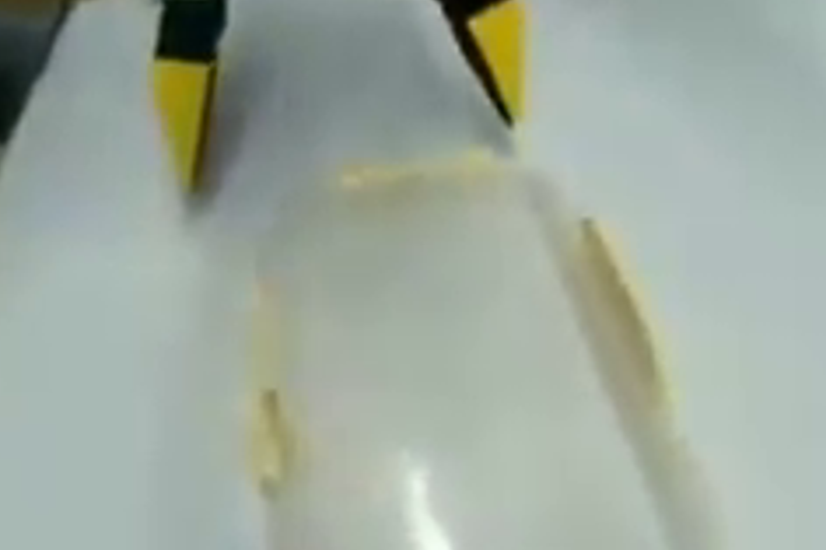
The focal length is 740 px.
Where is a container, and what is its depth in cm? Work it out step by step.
Position in the image: (453, 453)
Endpoints: (262, 501), (672, 423)
Span in the image = sqrt((672 - 262)^2 + (501 - 423)^2) = 417 px
Actual span: about 11.6 cm
Depth = focal length * actual span / span in the image = 740 * 11.6 / 417 = 20.6 cm
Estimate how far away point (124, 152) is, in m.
0.296
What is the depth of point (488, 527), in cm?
18.4
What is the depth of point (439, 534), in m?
0.183
